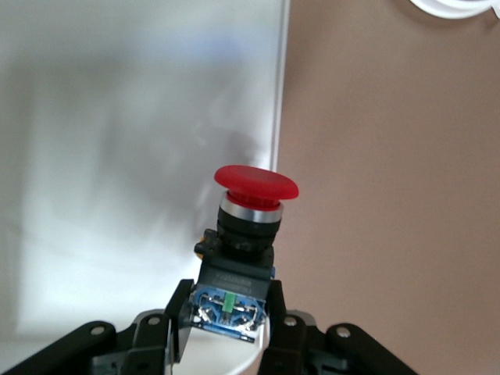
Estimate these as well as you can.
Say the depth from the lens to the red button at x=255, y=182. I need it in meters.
0.134 m
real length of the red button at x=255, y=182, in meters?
0.038 m
